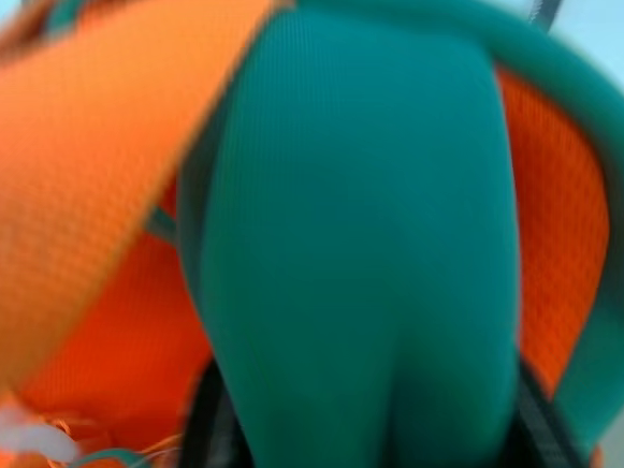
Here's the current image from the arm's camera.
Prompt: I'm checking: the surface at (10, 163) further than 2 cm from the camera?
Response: Yes

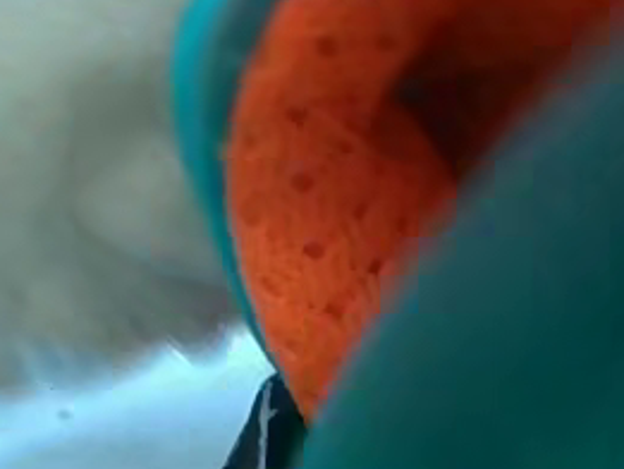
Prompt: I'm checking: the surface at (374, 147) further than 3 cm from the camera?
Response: Yes

